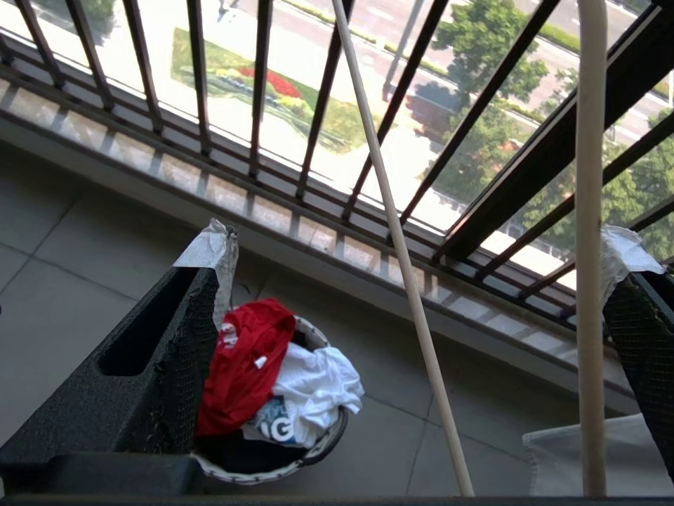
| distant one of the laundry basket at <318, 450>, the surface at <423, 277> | The surface at <423, 277>. |
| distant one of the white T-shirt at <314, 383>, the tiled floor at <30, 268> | The tiled floor. |
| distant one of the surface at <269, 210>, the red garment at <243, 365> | The surface at <269, 210>. |
